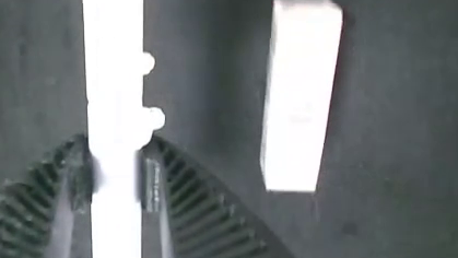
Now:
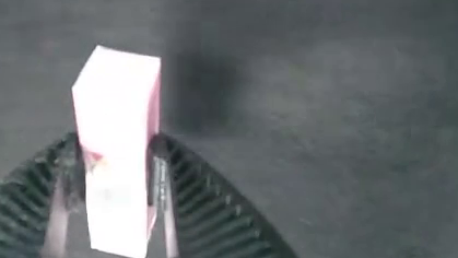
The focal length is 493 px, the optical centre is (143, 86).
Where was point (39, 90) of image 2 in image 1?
[77, 97]
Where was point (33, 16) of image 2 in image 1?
[54, 21]
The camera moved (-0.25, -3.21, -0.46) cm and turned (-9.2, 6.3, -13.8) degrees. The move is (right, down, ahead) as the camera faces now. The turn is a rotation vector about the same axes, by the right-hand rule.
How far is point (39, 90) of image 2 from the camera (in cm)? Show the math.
Match in image 1: (77, 97)
Lens distortion: small
Without the rotation = (77, 97) rotated by (9.2, -6.3, 13.8) degrees = (29, -6)
Disparity in y = -6 - 90 = -96 px
Pixels from centre = -6 - 86 = -92 px
Depth = (focal length * move down - pixels from centre * move ahead) / disparity = (493 * (-3.21) - (-92) * (-0.46)) / (-96) = (-1582.53 - 42.32) / (-96) = -1624.85 / (-96) = 16.9 cm
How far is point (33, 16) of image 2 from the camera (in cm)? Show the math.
Match in image 1: (54, 21)
Lens distortion: small
Without the rotation = (54, 21) rotated by (9.2, -6.3, 13.8) degrees = (22, -92)
Disparity in y = -92 - 16 = -108 px
Pixels from centre = -92 - 86 = -178 px
Depth = (focal length * move down - pixels from centre * move ahead) / disparity = (493 * (-3.21) - (-178) * (-0.46)) / (-108) = (-1582.53 - 81.88) / (-108) = -1664.41 / (-108) = 15.4 cm
